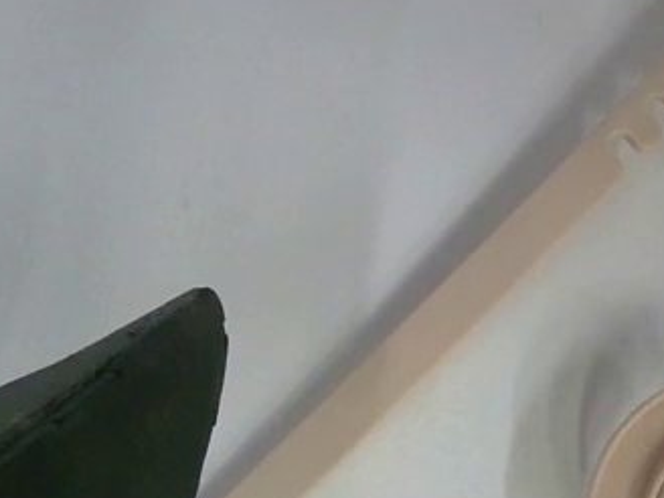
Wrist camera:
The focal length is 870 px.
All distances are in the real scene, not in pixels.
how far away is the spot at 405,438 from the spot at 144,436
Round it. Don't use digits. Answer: thirteen centimetres
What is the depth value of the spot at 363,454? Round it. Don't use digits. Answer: twenty-four centimetres
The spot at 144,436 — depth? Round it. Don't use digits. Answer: twelve centimetres
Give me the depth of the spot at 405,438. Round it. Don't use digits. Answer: twenty-four centimetres
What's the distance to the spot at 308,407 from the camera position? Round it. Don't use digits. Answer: twenty-four centimetres
